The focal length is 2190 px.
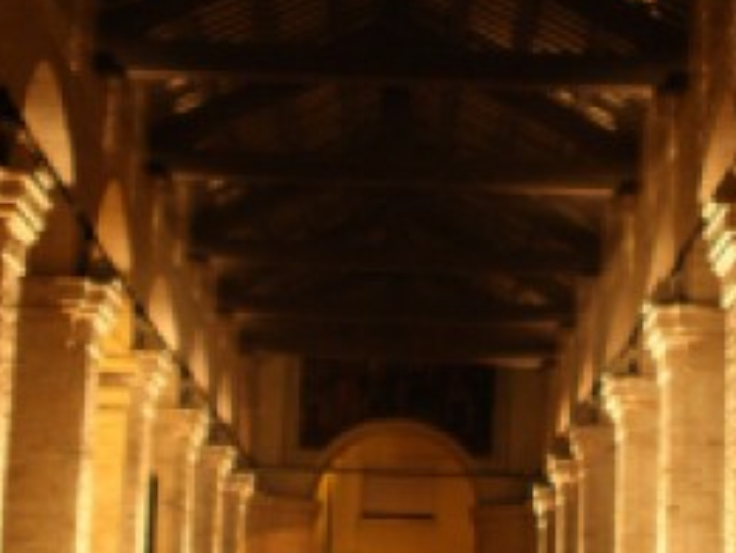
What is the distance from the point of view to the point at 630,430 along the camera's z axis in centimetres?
1975

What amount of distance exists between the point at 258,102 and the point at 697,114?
21.9ft

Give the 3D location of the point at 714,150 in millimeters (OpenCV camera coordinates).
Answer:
(2430, -879, 15320)

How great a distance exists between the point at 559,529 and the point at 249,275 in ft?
17.4

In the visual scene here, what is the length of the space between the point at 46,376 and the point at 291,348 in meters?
15.7

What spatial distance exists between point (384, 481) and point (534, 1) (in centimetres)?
2249

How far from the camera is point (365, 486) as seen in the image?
134 ft

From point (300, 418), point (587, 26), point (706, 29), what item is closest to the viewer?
point (706, 29)

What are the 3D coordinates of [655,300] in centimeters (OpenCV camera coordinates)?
(217, 18, 1653)

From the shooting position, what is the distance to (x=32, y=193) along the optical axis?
44.6ft

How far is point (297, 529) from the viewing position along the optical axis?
3582cm

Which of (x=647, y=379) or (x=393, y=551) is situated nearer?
(x=647, y=379)

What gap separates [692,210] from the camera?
1637cm

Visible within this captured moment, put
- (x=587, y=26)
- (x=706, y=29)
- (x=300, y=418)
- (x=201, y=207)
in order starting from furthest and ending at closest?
(x=300, y=418)
(x=201, y=207)
(x=587, y=26)
(x=706, y=29)

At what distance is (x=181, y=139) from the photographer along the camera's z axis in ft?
69.2

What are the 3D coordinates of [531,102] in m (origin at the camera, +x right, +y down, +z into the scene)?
(1.65, -1.75, 21.99)

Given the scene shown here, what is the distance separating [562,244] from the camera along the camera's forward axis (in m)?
26.5

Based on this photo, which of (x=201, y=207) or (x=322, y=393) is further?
(x=322, y=393)

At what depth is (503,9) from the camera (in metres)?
19.9

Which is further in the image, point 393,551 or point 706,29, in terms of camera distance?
point 393,551

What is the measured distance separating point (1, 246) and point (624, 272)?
9.40m

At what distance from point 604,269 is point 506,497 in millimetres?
12319

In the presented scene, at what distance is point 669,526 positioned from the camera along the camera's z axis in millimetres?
15614
